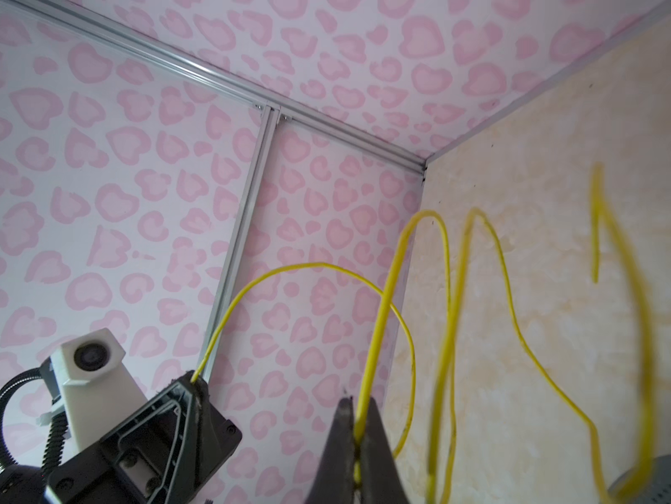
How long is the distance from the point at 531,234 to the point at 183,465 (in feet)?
1.42

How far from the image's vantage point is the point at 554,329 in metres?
0.31

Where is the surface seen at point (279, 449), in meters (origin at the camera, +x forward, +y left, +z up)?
(0.653, 0.125, -0.423)

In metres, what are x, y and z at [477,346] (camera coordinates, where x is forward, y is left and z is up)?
(0.412, -0.216, -0.134)

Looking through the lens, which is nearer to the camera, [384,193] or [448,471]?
[448,471]

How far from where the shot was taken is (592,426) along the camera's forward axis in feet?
0.82

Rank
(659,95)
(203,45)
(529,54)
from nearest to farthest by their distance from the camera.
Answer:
(659,95) < (529,54) < (203,45)

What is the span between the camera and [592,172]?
1.014 feet

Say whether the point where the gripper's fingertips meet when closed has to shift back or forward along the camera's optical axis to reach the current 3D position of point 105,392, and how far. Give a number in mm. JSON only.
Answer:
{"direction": "forward", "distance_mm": 130}

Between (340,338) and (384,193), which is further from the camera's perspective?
(384,193)

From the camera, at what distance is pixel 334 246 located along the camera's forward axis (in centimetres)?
70.6

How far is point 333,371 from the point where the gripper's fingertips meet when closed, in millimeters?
639

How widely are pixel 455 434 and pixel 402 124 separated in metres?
0.57

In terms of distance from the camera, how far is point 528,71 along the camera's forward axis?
41.8 cm

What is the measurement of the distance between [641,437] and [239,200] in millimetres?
692

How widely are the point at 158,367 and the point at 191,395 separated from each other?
52.9cm

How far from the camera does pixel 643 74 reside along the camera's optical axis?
281mm

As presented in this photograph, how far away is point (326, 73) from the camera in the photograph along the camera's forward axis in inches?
21.75

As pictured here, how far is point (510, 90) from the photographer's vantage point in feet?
1.51

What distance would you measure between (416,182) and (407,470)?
2.041 feet

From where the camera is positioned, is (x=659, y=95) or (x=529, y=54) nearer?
(x=659, y=95)

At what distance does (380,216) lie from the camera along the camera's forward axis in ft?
2.43

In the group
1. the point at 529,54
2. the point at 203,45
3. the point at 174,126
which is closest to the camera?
the point at 529,54

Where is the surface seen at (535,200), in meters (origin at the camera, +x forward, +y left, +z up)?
(0.374, -0.280, 0.067)

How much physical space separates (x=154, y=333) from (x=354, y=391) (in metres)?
0.46

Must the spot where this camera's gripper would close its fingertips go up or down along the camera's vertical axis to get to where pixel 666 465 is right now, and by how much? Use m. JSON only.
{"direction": "down", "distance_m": 0.076}

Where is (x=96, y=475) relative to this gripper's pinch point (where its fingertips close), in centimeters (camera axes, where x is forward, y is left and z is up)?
(8.9, 15.2, -7.8)
